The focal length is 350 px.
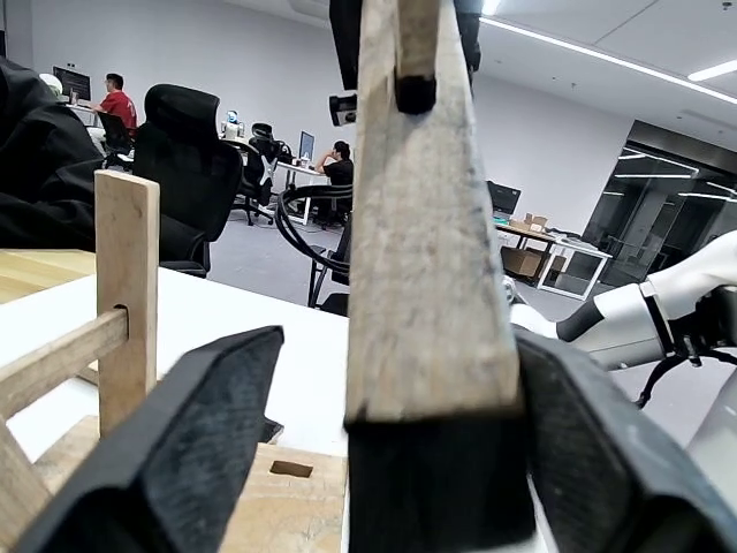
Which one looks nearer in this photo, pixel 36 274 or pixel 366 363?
pixel 366 363

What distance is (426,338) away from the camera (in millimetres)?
78

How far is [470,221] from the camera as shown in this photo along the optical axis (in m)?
0.088

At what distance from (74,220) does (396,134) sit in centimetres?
81.4

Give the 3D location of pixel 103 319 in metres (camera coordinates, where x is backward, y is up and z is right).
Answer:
(-0.234, -0.011, -0.185)

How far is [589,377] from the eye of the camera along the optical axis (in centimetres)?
6.4

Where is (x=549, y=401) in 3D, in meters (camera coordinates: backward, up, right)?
(-0.067, -0.019, 0.032)

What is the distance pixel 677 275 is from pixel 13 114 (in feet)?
3.508

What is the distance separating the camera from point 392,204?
9.0 cm

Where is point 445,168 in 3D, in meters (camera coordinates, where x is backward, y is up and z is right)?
(-0.093, 0.036, 0.017)

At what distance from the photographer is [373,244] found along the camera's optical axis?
8.8 cm

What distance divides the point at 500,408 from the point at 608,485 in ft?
0.078

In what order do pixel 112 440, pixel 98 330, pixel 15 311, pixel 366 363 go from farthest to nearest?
pixel 15 311 > pixel 98 330 > pixel 366 363 > pixel 112 440

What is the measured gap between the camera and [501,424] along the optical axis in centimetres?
7.4

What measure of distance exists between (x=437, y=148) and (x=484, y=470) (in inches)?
3.16

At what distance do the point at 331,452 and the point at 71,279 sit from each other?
1.741ft

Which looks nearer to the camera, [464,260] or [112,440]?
[112,440]

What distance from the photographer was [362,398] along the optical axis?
7.7 cm

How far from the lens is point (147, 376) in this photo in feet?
0.899

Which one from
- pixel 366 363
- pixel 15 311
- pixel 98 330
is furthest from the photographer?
pixel 15 311

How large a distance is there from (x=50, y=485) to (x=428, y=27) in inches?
14.45

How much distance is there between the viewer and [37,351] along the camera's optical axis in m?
0.185

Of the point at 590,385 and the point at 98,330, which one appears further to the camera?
the point at 98,330
